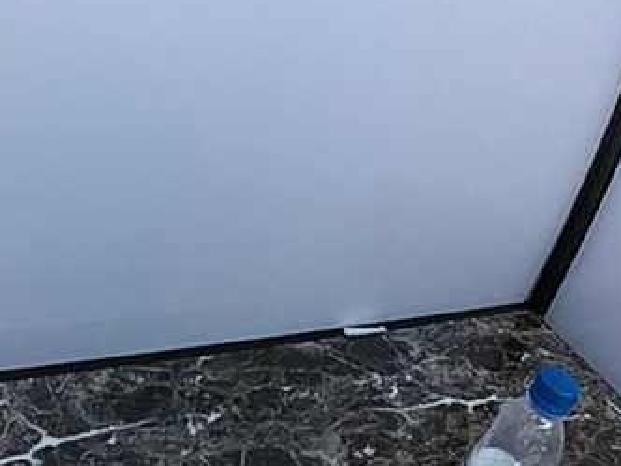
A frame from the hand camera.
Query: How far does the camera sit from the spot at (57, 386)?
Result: 56.9 cm.
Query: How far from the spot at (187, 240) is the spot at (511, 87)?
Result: 43.5 cm.
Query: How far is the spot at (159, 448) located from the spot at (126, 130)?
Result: 28.4 cm.
